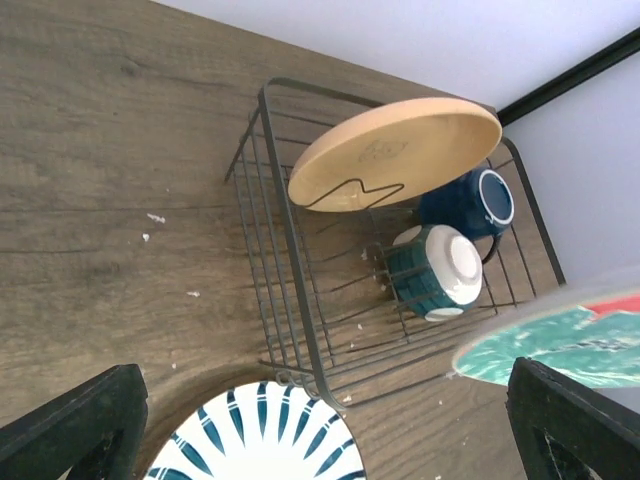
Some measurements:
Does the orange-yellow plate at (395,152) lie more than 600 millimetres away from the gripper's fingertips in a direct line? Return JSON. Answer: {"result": false}
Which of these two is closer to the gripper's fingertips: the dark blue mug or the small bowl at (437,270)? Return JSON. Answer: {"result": "small bowl"}
